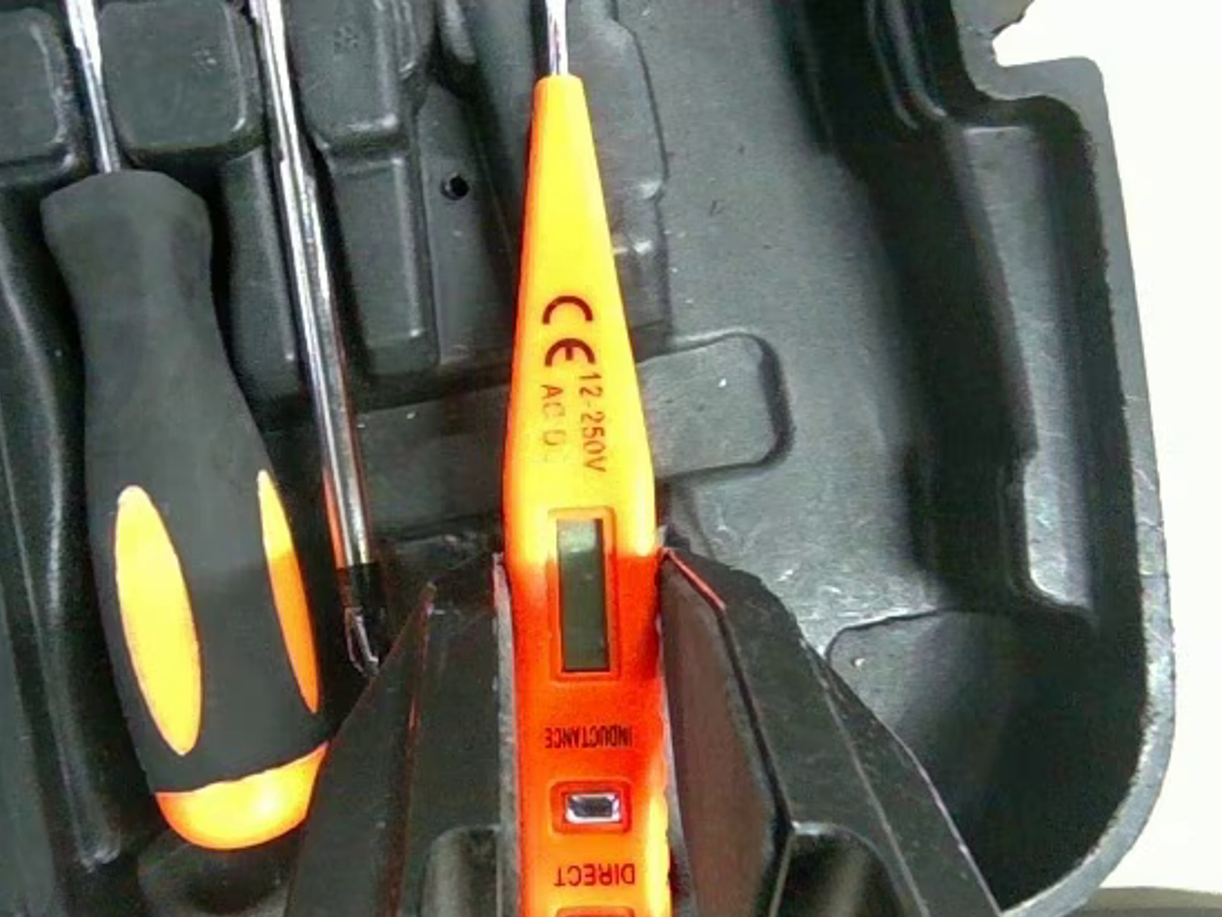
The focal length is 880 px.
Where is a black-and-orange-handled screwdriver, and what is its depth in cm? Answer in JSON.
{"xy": [192, 546], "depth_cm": 10.0}
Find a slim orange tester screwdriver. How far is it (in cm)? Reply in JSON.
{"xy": [579, 479], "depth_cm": 9.3}
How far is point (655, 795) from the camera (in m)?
0.095
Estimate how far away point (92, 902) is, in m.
0.102
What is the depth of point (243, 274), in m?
0.109
